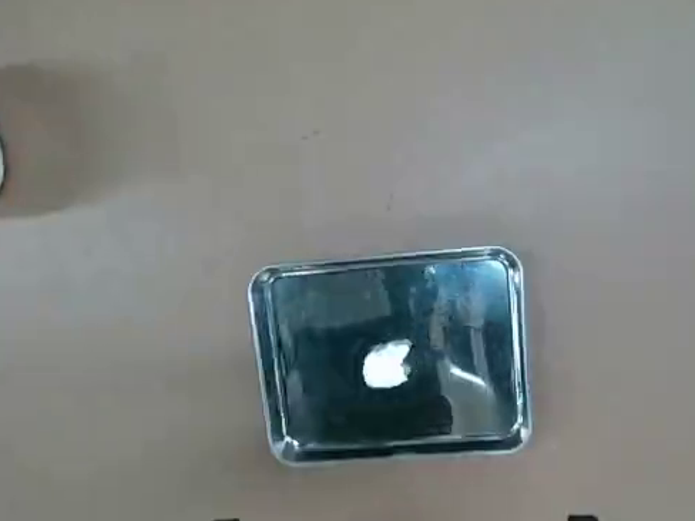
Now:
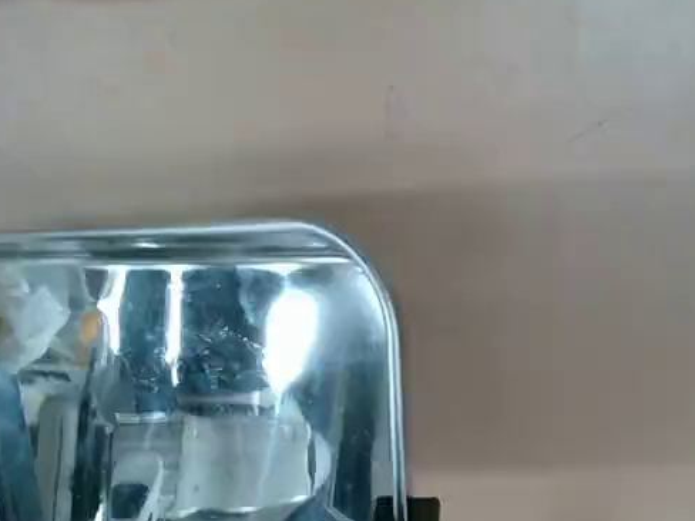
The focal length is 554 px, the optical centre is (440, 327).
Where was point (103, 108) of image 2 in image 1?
[24, 279]
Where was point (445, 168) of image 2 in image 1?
[235, 292]
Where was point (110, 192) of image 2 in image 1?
[28, 330]
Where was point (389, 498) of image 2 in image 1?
on the gripper
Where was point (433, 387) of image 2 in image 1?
[253, 447]
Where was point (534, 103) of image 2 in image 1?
[283, 245]
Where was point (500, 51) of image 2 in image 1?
[256, 218]
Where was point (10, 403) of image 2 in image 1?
out of view
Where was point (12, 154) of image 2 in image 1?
out of view
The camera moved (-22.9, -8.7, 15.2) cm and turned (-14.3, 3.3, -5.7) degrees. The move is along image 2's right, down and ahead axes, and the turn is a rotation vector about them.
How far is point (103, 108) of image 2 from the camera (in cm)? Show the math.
Same point in image 1: (24, 279)
Lens distortion: small
With the camera's turn undone = (24, 279) rotated by (14.3, -3.3, 5.7) degrees = (-44, 78)
Parallax in x = -44 - 103 = -147 px
Pixels from centre = -44 - 440 = -484 px
Depth = (focal length × move right - pixels from centre × move ahead) / parallax = (554 × (-22.9) - (-484) × 15.2) / (-147) = (-12686.6 - (-7356.8)) / (-147) = -5329.8 / (-147) = 36.3 cm
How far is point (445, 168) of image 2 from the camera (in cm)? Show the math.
Same point in image 1: (235, 292)
Lens distortion: small
With the camera's turn undone = (235, 292) rotated by (14.3, -3.3, 5.7) degrees = (198, 121)
Parallax in x = 198 - 445 = -247 px
Pixels from centre = 198 - 440 = -242 px
Depth = (focal length × move right - pixels from centre × move ahead) / parallax = (554 × (-22.9) - (-242) × 15.2) / (-247) = (-12686.6 - (-3678.4)) / (-247) = -9008.2 / (-247) = 36.5 cm
